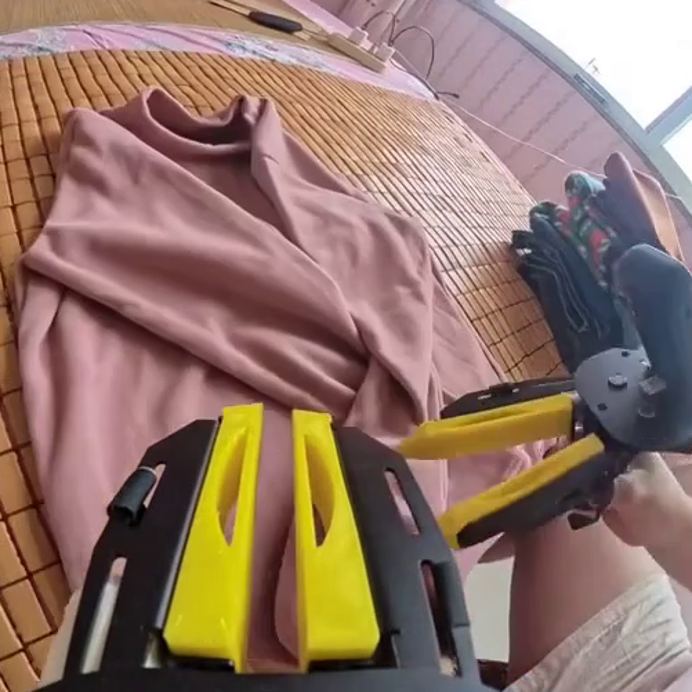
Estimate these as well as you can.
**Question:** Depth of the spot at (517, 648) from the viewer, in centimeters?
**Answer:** Approximately 32.3 centimeters.

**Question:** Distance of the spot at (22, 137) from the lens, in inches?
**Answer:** 12.0 inches or so.

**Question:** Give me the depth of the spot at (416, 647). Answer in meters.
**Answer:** Depth: 0.054 meters.

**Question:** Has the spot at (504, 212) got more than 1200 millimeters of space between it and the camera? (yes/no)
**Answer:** No

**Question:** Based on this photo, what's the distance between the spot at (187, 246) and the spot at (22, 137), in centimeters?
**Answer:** About 27.6 centimeters.

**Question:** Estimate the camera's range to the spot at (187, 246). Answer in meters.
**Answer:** Roughly 0.290 meters.

